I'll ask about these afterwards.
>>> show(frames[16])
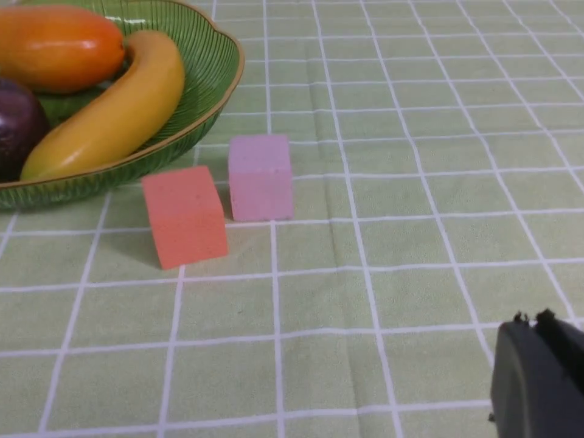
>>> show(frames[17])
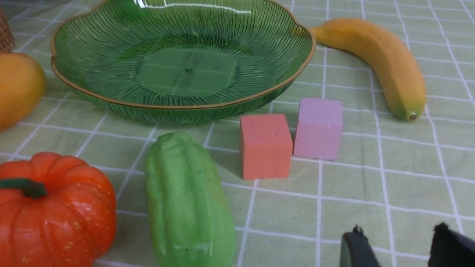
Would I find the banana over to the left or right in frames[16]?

Left

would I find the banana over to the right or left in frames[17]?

Right

